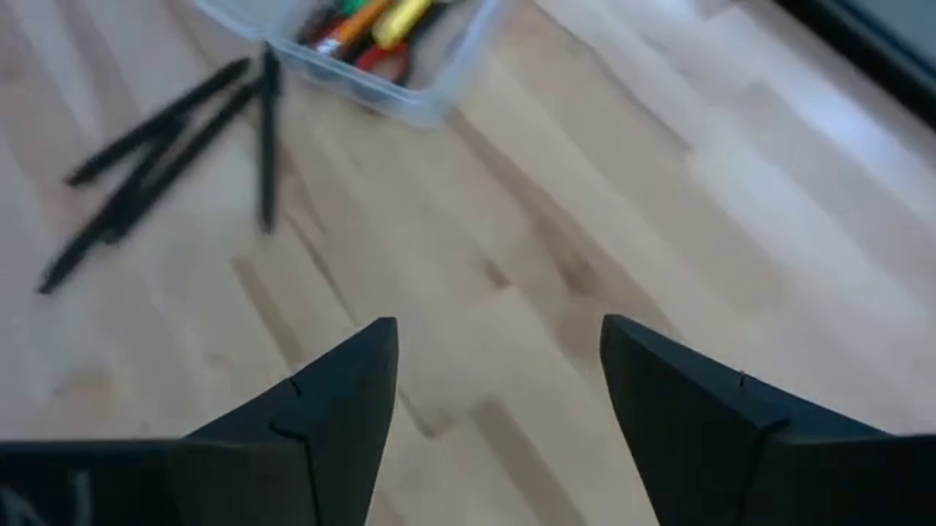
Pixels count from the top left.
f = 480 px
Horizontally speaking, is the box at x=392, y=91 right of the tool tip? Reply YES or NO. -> NO
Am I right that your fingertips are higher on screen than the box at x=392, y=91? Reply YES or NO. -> NO
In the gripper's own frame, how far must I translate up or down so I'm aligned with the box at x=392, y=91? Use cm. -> Up: 5.2 cm
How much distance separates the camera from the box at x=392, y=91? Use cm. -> About 29.6 cm
